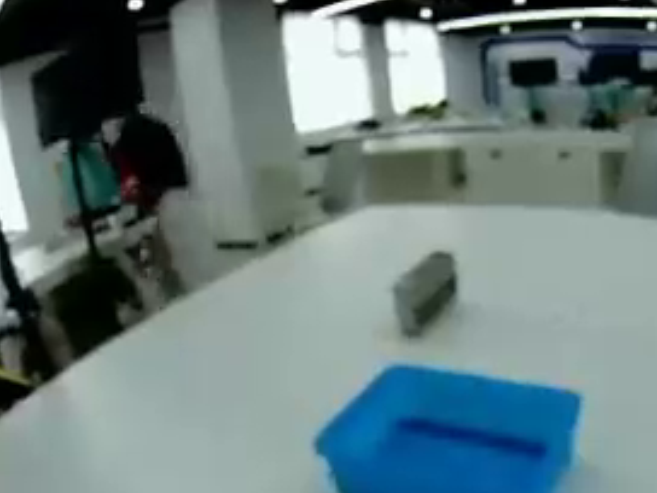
As far as I can tell, the blue container at [450, 450] is 1.2 feet from the camera.
The z-distance from the camera to the point at [551, 341] is 1.7 feet.
From where the picture was taken, the point at [489, 392] is about 1.2 feet away.
The segment joining the point at [641, 180] and the blue container at [450, 450] has a length of 4.7 feet.
